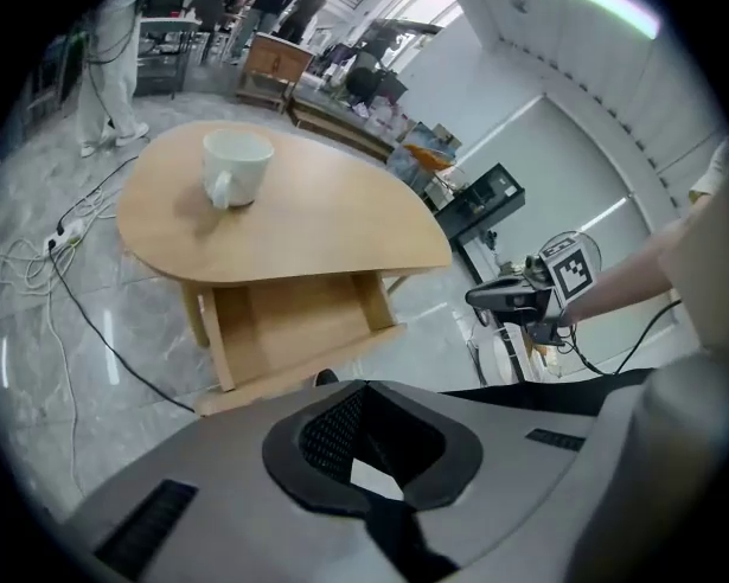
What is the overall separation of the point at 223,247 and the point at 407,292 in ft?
3.883

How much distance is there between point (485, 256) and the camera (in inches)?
85.04

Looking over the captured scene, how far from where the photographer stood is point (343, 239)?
0.344 metres

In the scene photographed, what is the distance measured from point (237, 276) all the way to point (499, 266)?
8.969 feet

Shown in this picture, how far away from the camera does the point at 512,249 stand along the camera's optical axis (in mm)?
1951

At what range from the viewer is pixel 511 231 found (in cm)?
192.7

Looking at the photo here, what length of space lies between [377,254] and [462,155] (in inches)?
119.91

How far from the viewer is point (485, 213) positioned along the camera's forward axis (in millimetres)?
1532

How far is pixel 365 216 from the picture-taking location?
1.422ft

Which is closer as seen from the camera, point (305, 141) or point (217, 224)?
point (217, 224)

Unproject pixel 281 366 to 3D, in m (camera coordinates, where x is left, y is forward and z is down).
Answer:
(0.146, 0.287, 0.132)

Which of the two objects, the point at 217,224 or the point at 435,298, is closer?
the point at 217,224

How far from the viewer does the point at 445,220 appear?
189.0 centimetres

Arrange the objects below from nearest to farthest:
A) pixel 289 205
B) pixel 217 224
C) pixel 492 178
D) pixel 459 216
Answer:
pixel 217 224 < pixel 289 205 < pixel 492 178 < pixel 459 216

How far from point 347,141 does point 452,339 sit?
261.7 cm

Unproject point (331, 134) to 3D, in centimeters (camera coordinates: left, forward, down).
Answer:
(42.6, 175.1, -193.1)

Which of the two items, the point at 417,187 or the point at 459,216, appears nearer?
the point at 459,216

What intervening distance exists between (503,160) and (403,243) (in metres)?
2.857

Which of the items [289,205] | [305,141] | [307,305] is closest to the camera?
[289,205]

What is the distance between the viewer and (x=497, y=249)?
2.079 m

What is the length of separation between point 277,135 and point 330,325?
542mm

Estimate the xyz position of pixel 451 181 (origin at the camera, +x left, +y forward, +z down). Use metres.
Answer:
(-1.379, 2.411, -1.765)

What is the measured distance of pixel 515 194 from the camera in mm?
1241
